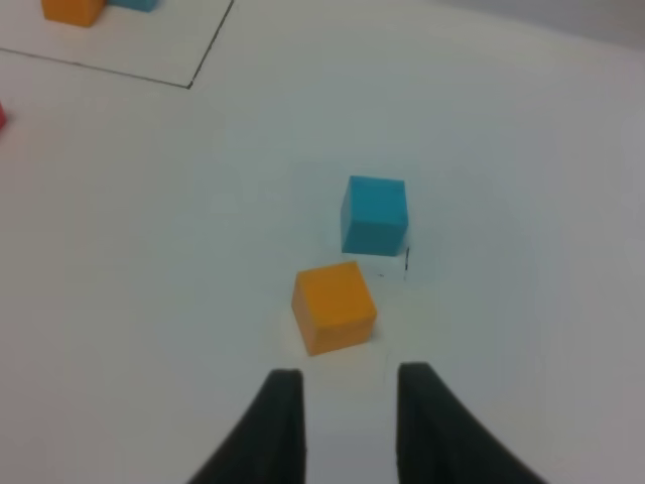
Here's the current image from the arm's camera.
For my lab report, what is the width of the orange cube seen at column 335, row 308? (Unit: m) 0.05 meters
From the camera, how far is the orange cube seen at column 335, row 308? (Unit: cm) Close to 37 centimeters.
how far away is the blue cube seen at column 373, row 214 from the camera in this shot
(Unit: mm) The blue cube seen at column 373, row 214 sits about 415 millimeters away.
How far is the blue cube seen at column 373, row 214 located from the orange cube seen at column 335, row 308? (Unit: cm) About 8 centimeters, straight-line.
